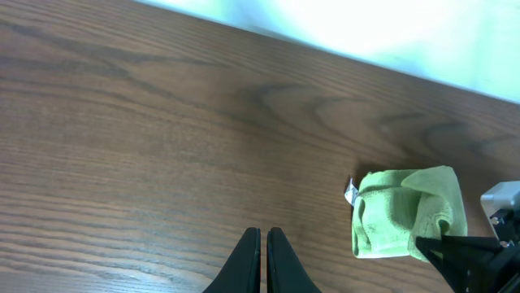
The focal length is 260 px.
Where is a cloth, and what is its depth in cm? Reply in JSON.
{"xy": [409, 207], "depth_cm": 35.7}
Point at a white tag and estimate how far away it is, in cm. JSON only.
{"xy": [351, 192], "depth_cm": 38.3}
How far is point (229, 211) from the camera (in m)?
0.342
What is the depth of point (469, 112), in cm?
46.7
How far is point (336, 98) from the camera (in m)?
0.411
